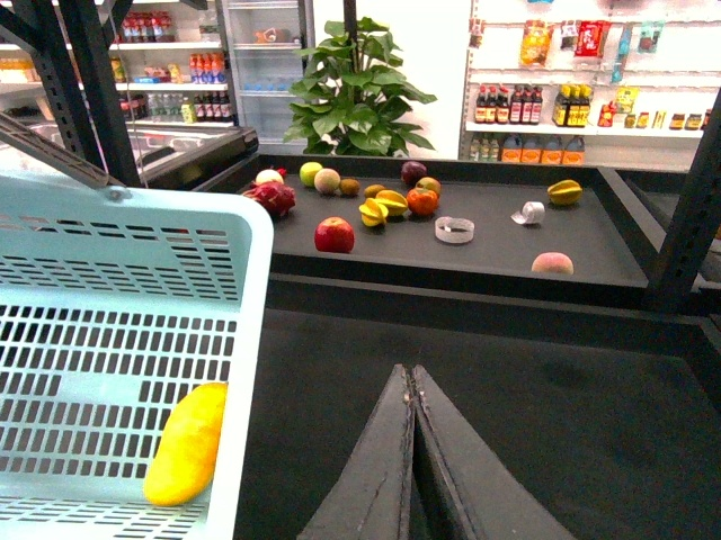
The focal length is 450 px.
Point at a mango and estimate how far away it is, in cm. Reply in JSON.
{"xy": [186, 443], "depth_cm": 43.0}
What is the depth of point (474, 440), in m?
0.07
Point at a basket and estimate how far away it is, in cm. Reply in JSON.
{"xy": [112, 213], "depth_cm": 37.3}
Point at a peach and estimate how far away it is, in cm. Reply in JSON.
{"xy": [551, 263], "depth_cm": 90.3}
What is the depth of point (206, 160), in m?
1.32
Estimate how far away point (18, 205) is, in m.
0.37
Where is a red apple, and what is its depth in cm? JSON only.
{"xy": [336, 234], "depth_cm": 103.1}
